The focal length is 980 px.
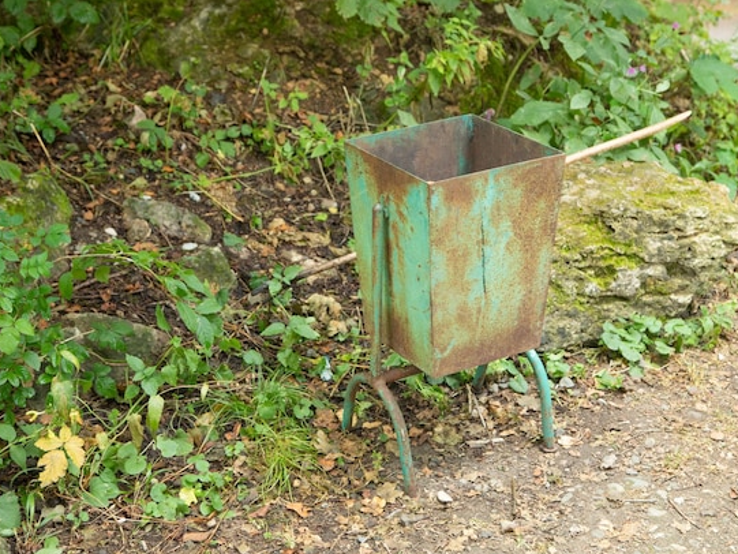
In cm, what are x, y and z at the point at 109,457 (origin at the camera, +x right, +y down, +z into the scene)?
(-91, 63, 344)

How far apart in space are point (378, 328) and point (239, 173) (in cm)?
178

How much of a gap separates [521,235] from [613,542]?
106 cm

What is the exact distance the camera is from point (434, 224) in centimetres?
301

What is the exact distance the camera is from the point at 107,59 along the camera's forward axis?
5158 mm

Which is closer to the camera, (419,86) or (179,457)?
(179,457)

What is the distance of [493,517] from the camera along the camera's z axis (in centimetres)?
335

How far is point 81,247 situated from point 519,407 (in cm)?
198

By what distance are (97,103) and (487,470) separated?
2757 millimetres

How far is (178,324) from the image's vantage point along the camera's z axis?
4036 mm

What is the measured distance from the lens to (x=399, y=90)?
521 centimetres

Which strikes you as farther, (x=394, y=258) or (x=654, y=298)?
(x=654, y=298)

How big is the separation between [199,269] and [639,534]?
82.5 inches

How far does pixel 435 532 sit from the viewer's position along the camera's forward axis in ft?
10.8

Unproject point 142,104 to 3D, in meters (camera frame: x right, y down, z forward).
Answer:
(-1.14, -0.87, 4.97)

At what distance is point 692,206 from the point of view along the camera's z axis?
4.34 m

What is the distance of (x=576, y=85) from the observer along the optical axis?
16.5 ft

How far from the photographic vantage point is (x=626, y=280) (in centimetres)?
421

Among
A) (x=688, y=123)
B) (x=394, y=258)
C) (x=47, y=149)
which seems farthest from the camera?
(x=688, y=123)

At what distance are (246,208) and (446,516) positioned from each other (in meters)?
2.01

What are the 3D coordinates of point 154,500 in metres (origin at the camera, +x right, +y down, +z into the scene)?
(-0.73, 0.76, 3.34)

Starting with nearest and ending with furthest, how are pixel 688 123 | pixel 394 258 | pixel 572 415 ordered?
pixel 394 258 → pixel 572 415 → pixel 688 123

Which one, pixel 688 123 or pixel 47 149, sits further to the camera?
pixel 688 123
